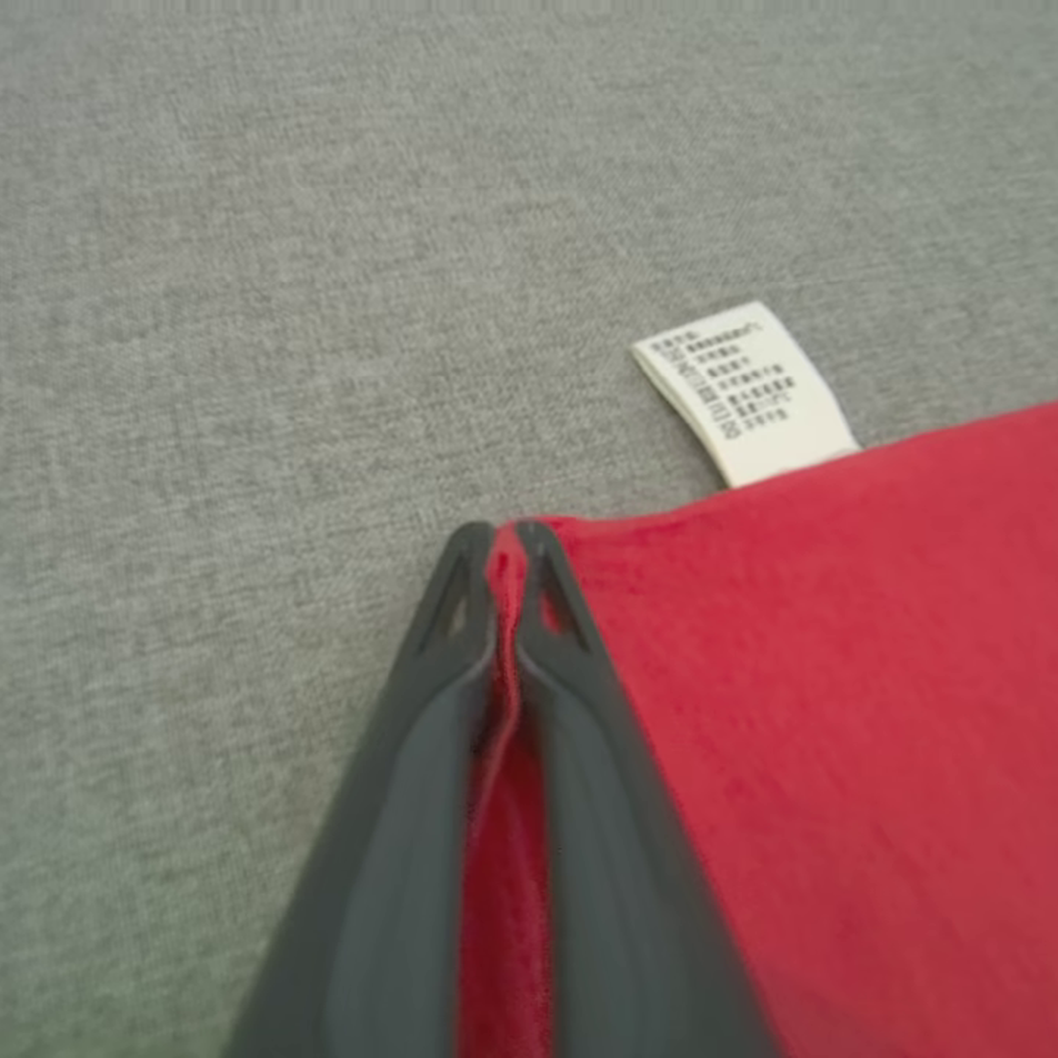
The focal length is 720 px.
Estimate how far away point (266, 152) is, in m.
0.125
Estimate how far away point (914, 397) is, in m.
0.115
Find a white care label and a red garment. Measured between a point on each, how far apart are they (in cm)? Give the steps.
White care label: at (748, 390), depth: about 11.1 cm
Red garment: at (1011, 704), depth: about 9.6 cm
Offset in the image plane: about 5.5 cm
Depth offset = 11.1 - 9.6 = 1.5 cm
Distance = sqrt(offset in the image plane^2 + depth offset^2) = sqrt(5.5^2 + 1.5^2) = 5.7 cm
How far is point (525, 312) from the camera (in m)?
0.115
